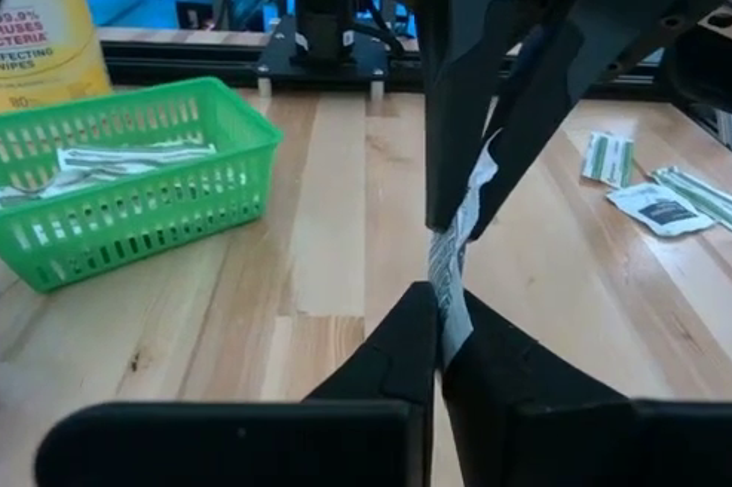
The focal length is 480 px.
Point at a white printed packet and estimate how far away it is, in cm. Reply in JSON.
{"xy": [609, 155], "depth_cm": 39.6}
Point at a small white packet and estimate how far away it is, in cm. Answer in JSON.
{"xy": [649, 202], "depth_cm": 34.0}
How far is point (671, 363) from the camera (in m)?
0.232
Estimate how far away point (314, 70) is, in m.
0.460
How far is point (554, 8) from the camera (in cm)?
11.6
